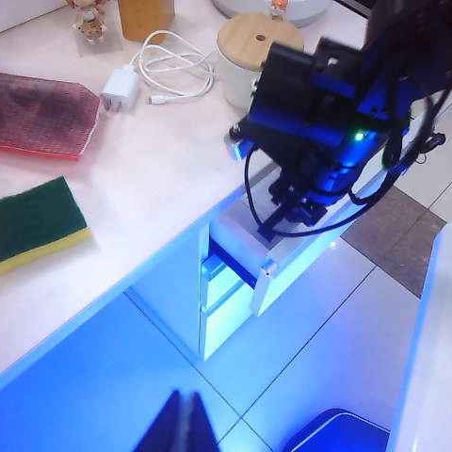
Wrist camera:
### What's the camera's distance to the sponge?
About 41.3cm

